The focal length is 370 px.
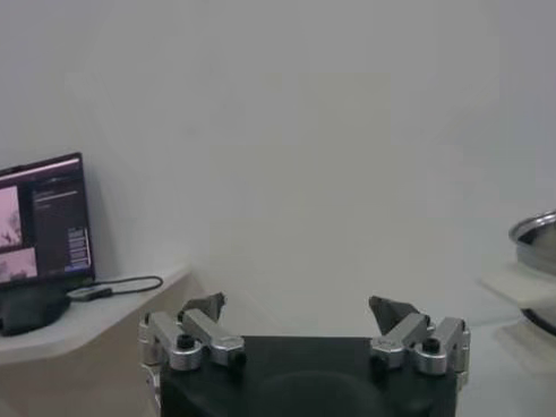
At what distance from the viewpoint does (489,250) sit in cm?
64.0

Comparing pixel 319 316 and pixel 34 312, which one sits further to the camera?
pixel 319 316

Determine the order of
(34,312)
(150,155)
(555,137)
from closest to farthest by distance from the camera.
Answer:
1. (34,312)
2. (555,137)
3. (150,155)

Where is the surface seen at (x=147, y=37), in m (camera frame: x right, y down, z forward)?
(-0.261, -0.341, 0.748)

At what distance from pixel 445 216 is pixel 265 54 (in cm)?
44.4

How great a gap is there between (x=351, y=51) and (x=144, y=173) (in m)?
0.466

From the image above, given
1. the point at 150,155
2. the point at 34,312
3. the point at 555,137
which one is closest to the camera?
the point at 34,312

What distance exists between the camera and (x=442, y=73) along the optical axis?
0.644 metres

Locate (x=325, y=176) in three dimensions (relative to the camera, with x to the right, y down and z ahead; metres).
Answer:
(0.088, -0.059, 0.689)

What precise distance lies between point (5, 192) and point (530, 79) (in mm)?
1030

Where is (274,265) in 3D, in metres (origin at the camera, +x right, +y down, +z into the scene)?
(-0.006, 0.109, 0.714)

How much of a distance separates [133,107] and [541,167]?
767 mm

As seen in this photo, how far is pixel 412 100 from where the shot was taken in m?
0.655

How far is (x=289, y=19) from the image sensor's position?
2.268 ft

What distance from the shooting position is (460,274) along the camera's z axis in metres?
0.651

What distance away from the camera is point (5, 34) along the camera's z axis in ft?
2.665

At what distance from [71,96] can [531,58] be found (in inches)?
34.57

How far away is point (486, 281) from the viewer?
0.341 metres

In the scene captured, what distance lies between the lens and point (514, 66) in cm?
62.1

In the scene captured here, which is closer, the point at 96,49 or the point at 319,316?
the point at 319,316

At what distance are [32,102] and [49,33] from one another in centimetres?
15.0

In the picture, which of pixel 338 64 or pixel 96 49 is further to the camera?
pixel 96 49

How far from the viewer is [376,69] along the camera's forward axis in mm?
665
